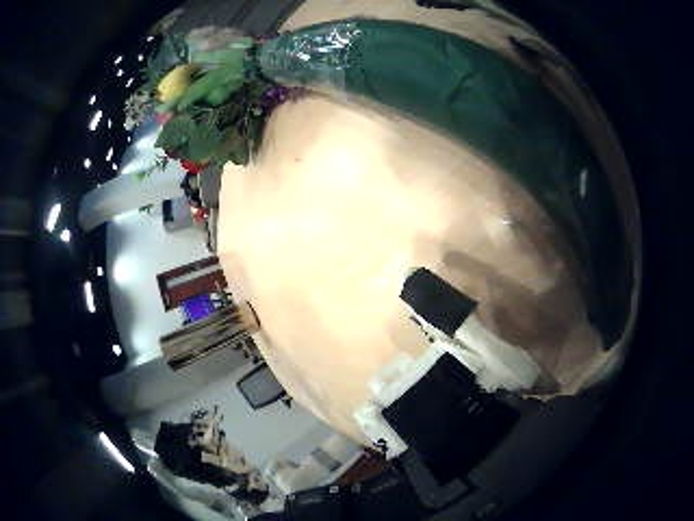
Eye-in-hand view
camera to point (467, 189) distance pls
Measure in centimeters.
6.1 cm
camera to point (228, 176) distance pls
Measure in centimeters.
29.1 cm
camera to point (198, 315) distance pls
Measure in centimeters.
143.6 cm
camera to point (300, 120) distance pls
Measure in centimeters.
11.7 cm
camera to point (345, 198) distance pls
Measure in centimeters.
11.0 cm
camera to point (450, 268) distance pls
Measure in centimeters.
7.7 cm
